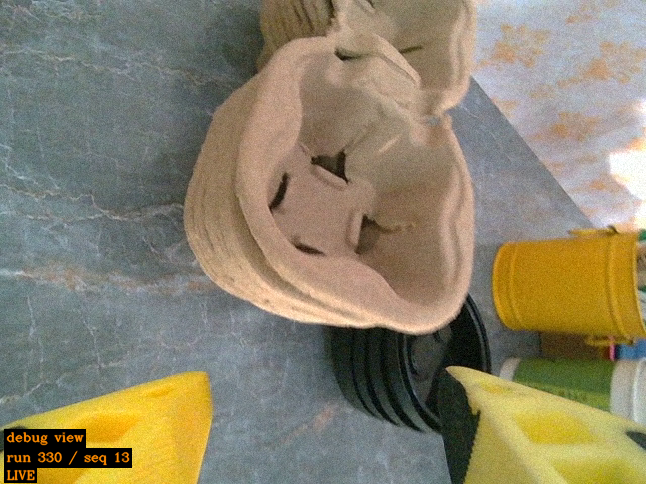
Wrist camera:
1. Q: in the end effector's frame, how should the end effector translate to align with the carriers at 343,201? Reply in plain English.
0.4 inches right and 0.2 inches up.
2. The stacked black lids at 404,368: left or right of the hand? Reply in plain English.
Confirmed: right.
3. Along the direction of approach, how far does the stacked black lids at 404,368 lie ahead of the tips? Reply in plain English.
Looks like 3.3 inches.
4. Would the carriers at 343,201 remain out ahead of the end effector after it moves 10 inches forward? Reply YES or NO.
NO
